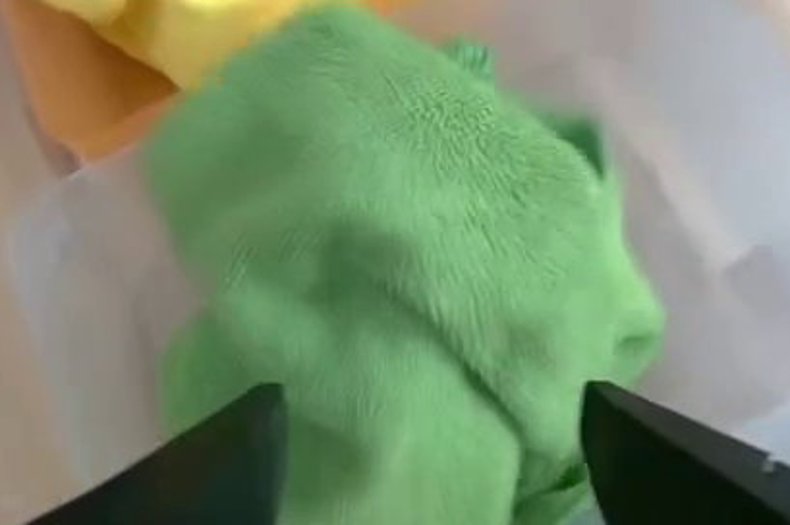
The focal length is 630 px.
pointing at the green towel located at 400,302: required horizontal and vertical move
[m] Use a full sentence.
For a straight-on approach to the green towel located at 400,302, shift the end effector 0.006 m to the left and 0.004 m up.
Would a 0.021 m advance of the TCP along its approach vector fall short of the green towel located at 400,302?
Yes.
